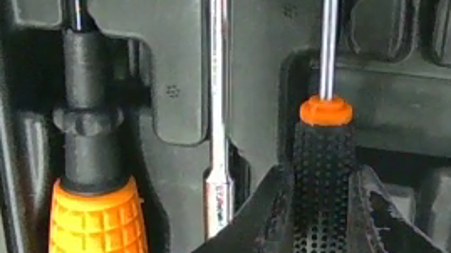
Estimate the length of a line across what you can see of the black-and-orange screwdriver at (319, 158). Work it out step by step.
Physical size ≈ 1.4 cm
Edge pixels: (292, 158), (354, 160)
Apparent size = sqrt((354 - 292)^2 + (160 - 158)^2) = 62 px
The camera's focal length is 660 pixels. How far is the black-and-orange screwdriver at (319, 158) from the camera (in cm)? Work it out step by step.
Distance = focal length * physical size / apparent size = 660 * 1.4 / 62 = 14.9 cm
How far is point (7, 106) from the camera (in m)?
0.17
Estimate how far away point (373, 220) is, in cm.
10.7
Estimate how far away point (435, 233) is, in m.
0.17
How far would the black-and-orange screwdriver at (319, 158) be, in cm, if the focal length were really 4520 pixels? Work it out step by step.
Distance = focal length * physical size / apparent size = 4520 * 1.4 / 62 = 102.1 cm
